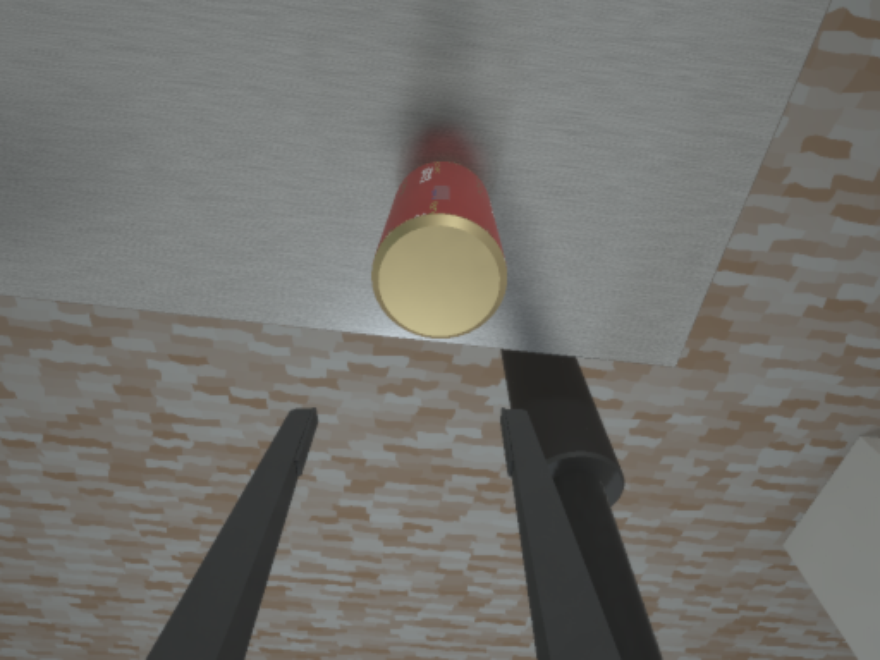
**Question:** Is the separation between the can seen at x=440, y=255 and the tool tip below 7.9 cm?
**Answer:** no

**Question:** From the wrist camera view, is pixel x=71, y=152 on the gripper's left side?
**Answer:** yes

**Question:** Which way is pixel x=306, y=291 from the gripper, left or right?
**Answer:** left

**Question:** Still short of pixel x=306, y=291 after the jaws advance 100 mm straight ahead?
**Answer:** yes

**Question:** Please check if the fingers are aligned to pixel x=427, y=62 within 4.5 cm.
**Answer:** no

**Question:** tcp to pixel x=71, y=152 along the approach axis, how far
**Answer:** 22.7 cm

